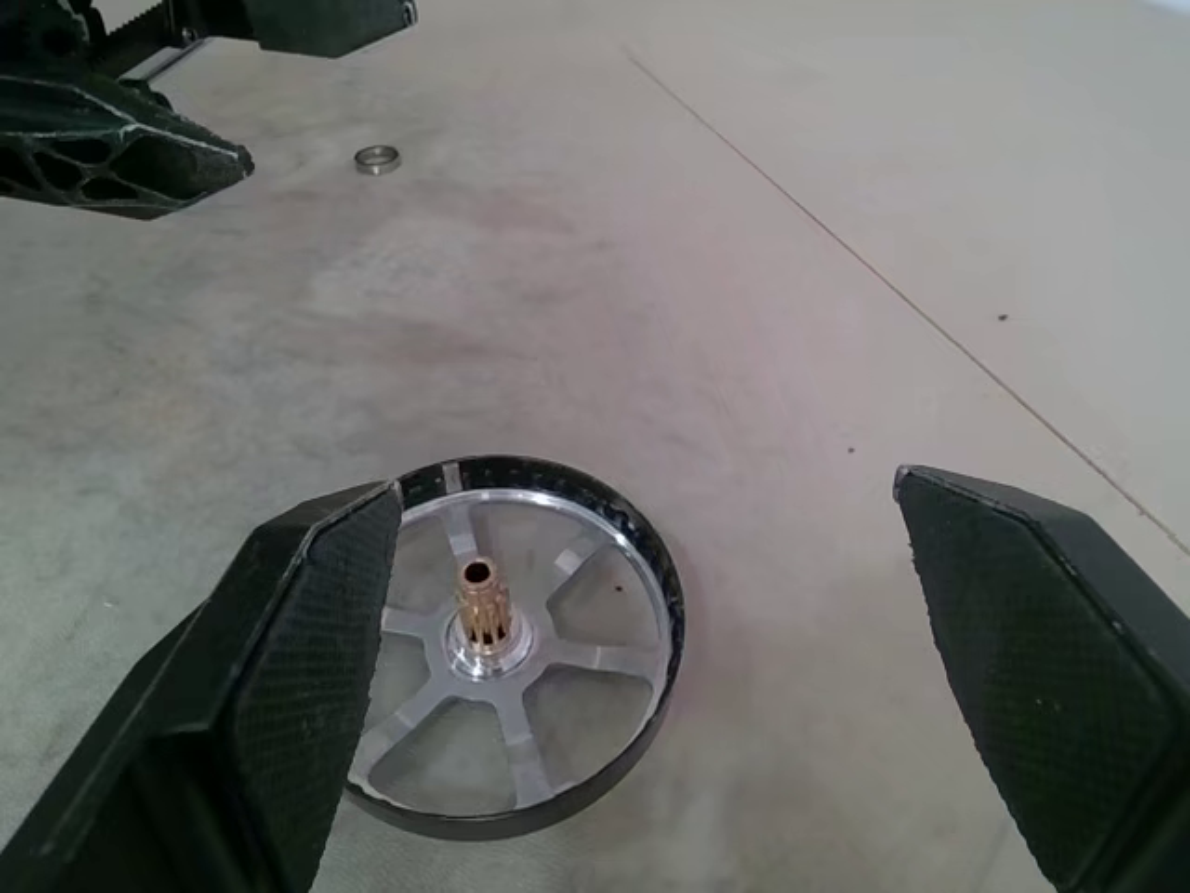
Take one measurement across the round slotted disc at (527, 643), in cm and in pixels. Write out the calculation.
Actual size ≈ 8.9 cm
Endpoints: (492, 838), (560, 465)
Apparent size = √((560 - 492)² + (838 - 465)²) = 379 px
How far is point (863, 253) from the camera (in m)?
0.273
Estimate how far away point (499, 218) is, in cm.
29.4
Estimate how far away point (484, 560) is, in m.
0.158
